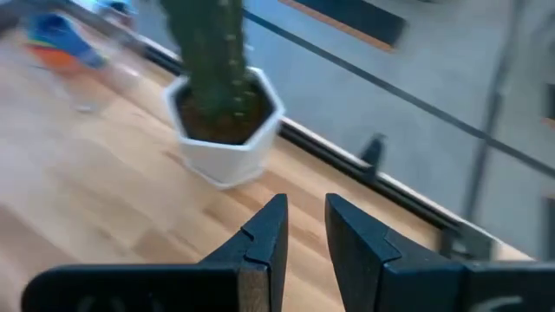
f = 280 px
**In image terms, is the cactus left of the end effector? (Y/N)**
Y

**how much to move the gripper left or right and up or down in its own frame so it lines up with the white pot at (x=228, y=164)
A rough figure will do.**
Go 8 centimeters left and 7 centimeters down.

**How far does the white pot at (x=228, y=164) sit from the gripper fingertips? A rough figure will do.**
I estimate 25 centimeters.

